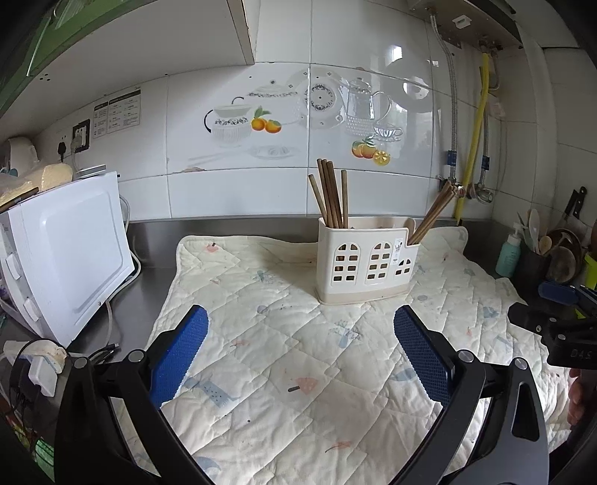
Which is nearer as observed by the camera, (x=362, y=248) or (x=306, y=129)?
(x=362, y=248)

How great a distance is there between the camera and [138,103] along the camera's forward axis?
1.232 ft

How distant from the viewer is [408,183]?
1.746 feet

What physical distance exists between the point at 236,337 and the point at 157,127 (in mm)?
483

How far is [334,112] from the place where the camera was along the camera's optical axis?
0.45 m

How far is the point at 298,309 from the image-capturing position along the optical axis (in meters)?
0.38

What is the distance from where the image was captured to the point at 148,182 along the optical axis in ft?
1.49

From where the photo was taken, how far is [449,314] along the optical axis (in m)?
0.35

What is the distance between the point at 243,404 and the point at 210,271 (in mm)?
331

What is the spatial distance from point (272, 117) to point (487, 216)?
2.429ft

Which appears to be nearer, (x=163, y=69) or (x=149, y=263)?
(x=163, y=69)

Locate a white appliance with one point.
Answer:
(71, 254)

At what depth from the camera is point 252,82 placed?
15.98 inches

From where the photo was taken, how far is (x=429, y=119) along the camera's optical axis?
0.47 metres

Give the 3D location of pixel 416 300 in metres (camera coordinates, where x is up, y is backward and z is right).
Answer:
(-0.116, -0.403, 0.228)

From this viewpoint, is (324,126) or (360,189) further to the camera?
(360,189)

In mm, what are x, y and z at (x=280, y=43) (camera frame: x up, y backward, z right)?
(445, -374, -48)

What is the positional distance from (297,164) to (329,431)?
48.4 cm
